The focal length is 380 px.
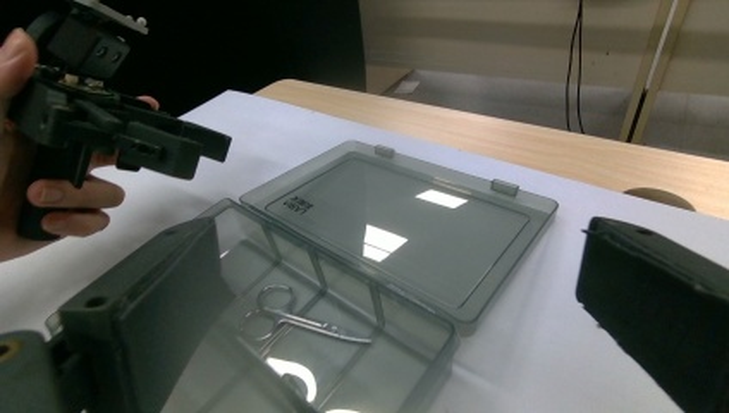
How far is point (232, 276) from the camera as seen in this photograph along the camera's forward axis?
275 millimetres

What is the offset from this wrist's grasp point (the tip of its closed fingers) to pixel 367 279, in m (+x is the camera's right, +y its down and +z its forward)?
(-0.007, 0.033, 0.090)

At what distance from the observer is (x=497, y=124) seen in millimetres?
409

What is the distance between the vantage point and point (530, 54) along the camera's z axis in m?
1.280

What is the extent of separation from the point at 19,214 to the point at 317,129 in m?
0.266

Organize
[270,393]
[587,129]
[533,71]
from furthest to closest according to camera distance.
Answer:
[587,129] → [533,71] → [270,393]

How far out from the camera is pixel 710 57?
1041 millimetres

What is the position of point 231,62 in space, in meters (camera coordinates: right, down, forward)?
(-0.322, -0.348, 0.905)

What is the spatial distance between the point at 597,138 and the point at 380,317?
0.289m

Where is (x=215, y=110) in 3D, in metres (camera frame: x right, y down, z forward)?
(-0.206, -0.132, 0.518)

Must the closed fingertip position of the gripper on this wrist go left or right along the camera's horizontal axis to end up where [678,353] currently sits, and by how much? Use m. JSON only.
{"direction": "right", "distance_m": 0.049}

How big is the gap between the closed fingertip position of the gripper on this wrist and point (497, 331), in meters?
0.132

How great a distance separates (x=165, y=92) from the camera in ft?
2.651

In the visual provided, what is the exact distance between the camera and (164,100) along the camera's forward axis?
0.812m

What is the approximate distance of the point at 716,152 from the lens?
1.272 meters

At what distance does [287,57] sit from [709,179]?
96.1 cm

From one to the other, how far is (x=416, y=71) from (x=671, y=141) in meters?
1.071

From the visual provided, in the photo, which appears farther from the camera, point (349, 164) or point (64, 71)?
point (349, 164)

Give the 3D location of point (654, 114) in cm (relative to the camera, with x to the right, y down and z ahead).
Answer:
(111.7, -35.2, 142.6)

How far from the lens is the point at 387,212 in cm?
29.8

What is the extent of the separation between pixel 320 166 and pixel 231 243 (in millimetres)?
115

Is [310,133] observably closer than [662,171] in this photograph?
No

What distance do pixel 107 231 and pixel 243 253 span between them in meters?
0.158

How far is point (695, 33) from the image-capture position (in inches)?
40.47

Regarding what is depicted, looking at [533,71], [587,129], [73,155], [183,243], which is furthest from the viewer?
[587,129]

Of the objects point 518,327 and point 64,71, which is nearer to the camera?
point 518,327

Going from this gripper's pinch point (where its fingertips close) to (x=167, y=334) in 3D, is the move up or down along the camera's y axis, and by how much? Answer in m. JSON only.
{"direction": "down", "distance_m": 0.017}
